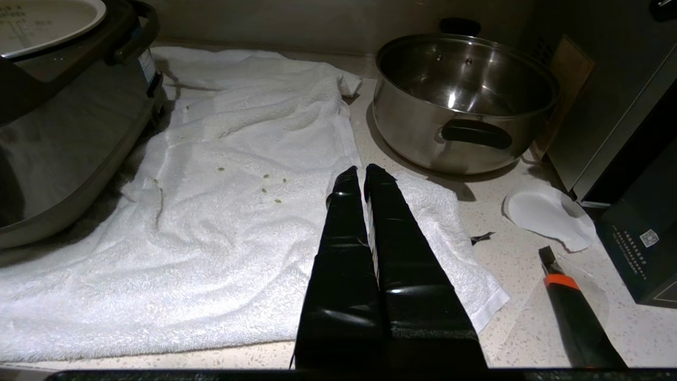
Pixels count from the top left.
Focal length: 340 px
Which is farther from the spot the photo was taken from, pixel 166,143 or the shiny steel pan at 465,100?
shiny steel pan at 465,100

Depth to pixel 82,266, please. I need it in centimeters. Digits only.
34.2

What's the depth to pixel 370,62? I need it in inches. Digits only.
27.0

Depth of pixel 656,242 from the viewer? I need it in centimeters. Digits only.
35.7

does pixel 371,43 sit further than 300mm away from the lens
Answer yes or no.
yes

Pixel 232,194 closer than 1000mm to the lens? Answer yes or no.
yes

